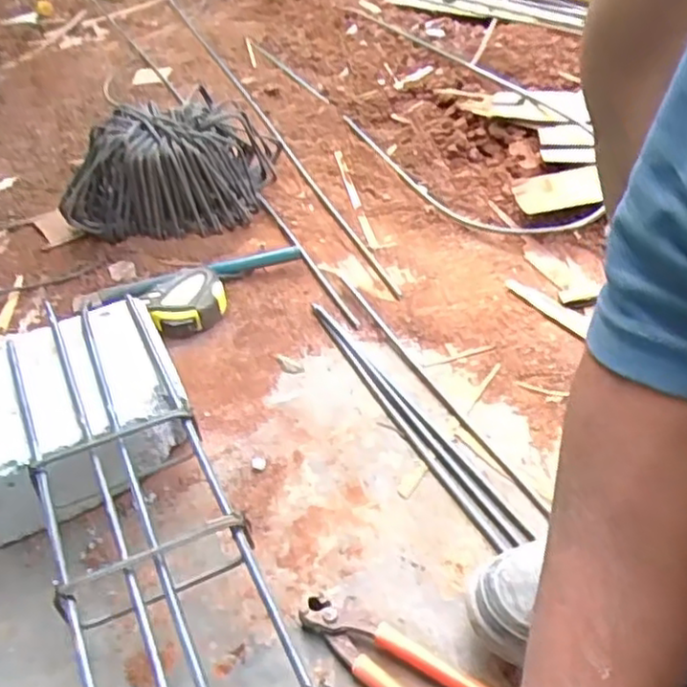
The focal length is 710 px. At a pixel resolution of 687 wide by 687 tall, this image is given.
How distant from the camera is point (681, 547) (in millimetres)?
294

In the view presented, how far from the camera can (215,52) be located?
5.419 ft

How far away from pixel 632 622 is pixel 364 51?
143.4 centimetres

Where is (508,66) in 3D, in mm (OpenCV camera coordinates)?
(299, -501, 1277)

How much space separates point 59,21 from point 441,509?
218.7 cm

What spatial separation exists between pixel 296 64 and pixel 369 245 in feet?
2.255

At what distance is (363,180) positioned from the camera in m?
1.149

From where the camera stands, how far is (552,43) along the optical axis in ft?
4.275

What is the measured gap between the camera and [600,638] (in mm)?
295

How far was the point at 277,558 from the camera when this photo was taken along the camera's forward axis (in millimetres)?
661

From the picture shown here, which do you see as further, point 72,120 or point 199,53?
point 199,53

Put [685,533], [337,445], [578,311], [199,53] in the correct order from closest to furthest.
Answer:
[685,533], [337,445], [578,311], [199,53]

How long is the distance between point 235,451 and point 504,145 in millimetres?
703

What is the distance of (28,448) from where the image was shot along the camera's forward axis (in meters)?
0.655

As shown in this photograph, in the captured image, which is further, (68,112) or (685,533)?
(68,112)

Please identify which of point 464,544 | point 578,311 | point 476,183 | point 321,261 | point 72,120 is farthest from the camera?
point 72,120

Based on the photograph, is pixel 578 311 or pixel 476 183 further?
pixel 476 183

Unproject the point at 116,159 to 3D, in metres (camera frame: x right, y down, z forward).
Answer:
(-0.341, -0.276, 1.059)

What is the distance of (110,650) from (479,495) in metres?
0.363

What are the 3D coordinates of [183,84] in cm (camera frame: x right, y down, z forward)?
(-34.6, -55.9, 152.3)

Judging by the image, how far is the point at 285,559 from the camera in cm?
66.1

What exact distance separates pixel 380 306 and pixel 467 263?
149mm

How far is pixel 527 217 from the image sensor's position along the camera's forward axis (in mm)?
992
